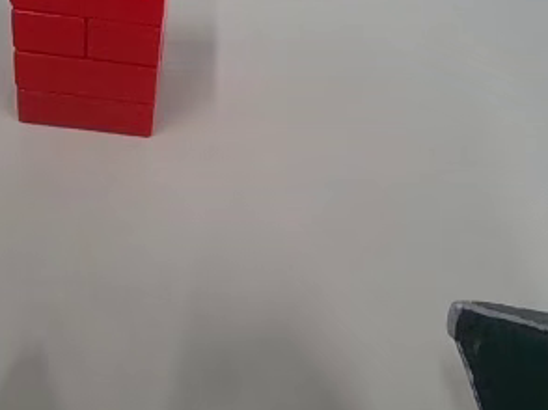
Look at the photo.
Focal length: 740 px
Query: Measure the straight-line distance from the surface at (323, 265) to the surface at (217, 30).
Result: 3.3 in or so.
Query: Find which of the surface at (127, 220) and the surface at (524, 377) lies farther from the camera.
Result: Farther: the surface at (127, 220)
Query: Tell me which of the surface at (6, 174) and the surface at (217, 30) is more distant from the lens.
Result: It's the surface at (217, 30).
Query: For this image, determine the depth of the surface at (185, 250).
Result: The depth is 5.5 in.
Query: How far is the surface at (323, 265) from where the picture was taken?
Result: 5.7 in.
